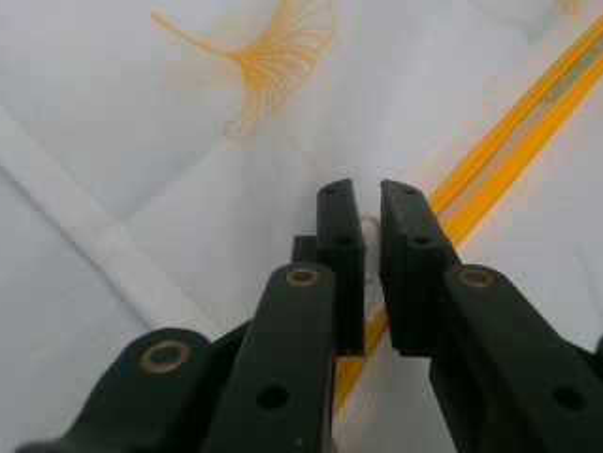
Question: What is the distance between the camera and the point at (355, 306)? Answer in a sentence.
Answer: From the viewpoint of this photo, the point at (355, 306) is 0.079 m away.

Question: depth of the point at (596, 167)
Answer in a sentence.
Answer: The estimated depth of the point at (596, 167) from the camera is 0.121 m.

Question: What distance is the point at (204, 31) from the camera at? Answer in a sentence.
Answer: Measured from the camera, the point at (204, 31) is 0.133 m away.

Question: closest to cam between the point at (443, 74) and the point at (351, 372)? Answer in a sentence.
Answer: Between the point at (351, 372) and the point at (443, 74), the nearer to the camera turns out to be the point at (351, 372).

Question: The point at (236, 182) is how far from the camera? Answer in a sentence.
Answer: From the lens, the point at (236, 182) is about 0.121 m away.

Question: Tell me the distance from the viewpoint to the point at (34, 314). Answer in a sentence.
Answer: The distance between the lens and the point at (34, 314) is 0.109 m.

